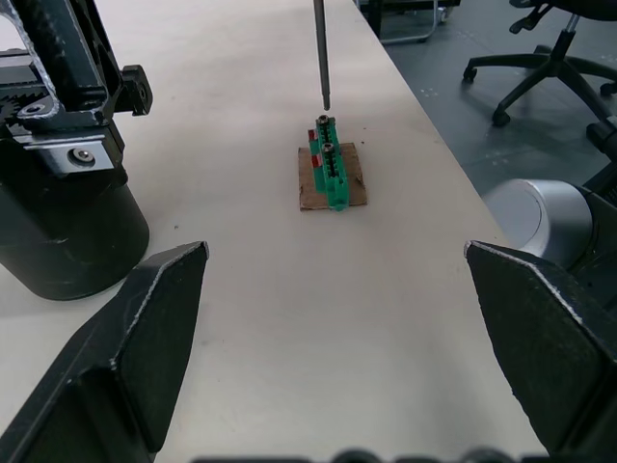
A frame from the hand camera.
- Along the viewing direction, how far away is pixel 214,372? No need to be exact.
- about 5 in
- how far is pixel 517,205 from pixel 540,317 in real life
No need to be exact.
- about 11 in
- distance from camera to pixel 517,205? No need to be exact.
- about 12 in
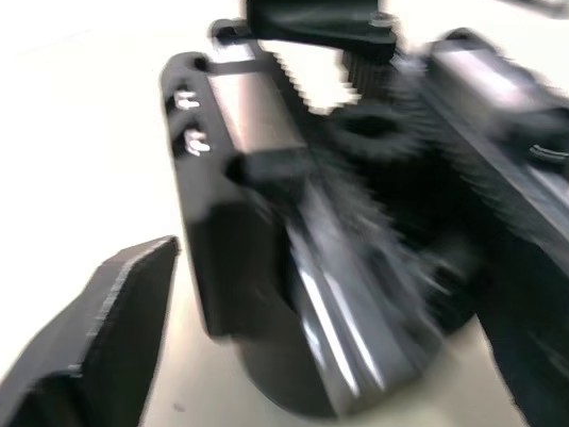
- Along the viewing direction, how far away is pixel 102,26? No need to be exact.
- about 9 in
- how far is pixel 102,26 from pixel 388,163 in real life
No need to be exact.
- about 9 in
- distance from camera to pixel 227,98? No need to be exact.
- about 3 in
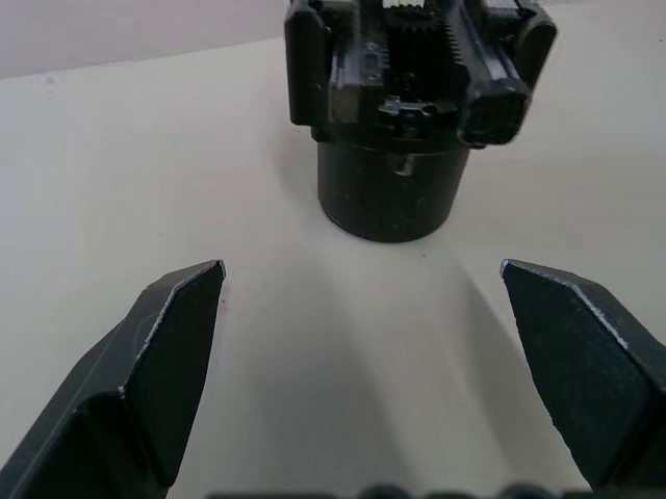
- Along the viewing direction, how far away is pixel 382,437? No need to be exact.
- about 4 in
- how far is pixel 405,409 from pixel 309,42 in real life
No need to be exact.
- about 3 in
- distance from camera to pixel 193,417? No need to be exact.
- about 3 in
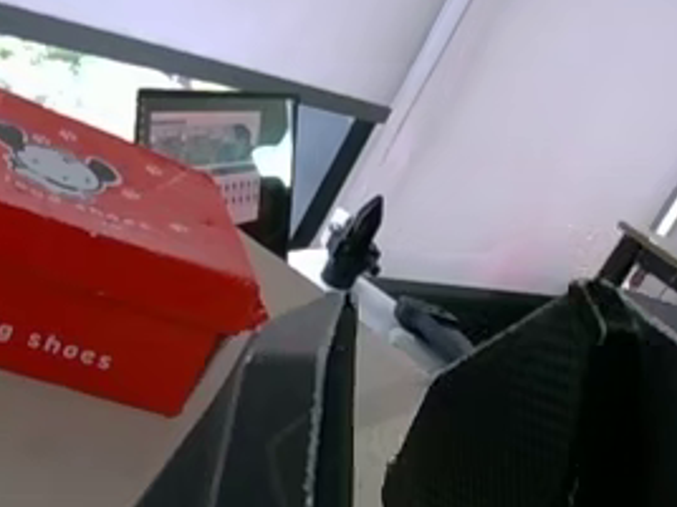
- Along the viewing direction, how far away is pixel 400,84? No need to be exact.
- about 56 in
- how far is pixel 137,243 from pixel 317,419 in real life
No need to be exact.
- about 16 in
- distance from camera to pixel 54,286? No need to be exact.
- about 18 in
